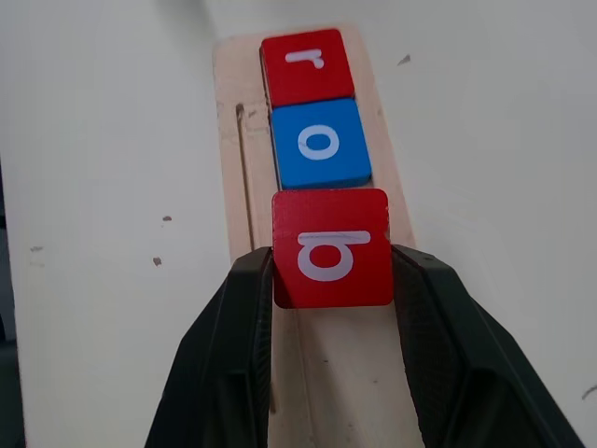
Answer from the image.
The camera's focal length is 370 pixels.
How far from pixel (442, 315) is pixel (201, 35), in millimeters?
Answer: Approx. 153 millimeters
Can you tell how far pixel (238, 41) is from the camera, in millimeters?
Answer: Approx. 156 millimeters
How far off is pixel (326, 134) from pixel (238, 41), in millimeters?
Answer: Approx. 68 millimeters
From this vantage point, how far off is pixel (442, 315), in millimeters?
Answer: Approx. 67 millimeters
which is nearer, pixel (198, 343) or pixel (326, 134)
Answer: Pixel (198, 343)
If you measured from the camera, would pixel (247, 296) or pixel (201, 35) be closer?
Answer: Pixel (247, 296)
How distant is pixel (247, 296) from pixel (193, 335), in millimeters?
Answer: Approx. 12 millimeters
